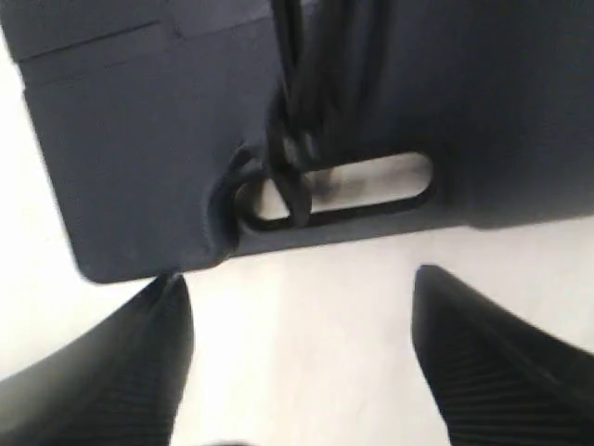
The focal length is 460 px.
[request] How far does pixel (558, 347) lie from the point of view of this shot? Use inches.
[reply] About 3.0 in.
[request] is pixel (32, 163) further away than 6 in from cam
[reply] Yes
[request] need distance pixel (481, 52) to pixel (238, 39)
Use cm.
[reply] Looks like 9.3 cm.
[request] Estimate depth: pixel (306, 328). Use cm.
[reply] 28.2 cm from the camera.
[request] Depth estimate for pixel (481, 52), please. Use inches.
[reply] 6.6 in or so.
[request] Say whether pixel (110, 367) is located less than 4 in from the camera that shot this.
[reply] Yes
